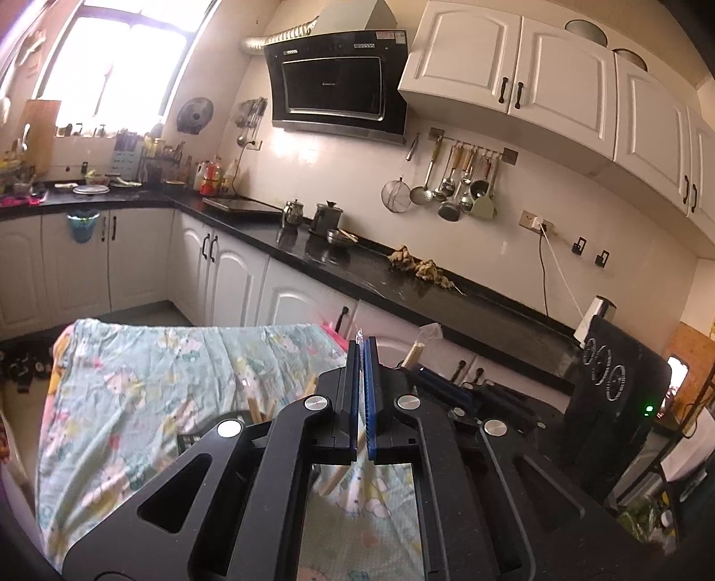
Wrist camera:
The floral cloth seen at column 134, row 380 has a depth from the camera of 391 millimetres.
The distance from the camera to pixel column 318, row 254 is 1007 millimetres.
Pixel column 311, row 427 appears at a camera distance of 72 millimetres.
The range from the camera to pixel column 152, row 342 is 509 millimetres.
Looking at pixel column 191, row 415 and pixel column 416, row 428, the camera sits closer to pixel column 416, row 428.
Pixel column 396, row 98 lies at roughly 1044 millimetres from the camera.
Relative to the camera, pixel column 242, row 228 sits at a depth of 1054 millimetres.
